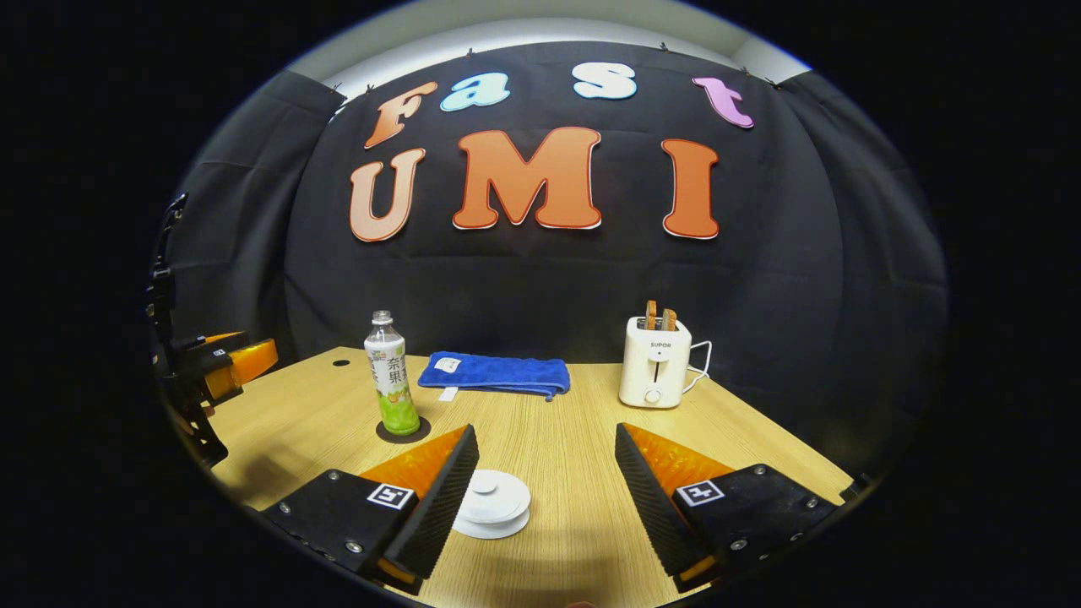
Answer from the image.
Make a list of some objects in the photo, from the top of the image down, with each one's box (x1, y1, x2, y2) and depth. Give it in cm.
orange letter: [453, 127, 601, 229], 58.9 cm
orange letter: [662, 139, 719, 239], 58.6 cm
orange letter: [350, 149, 425, 242], 64.4 cm
plastic drink bottle: [364, 311, 420, 435], 30.2 cm
white toaster: [619, 317, 692, 409], 43.9 cm
blue towel: [417, 351, 570, 401], 56.2 cm

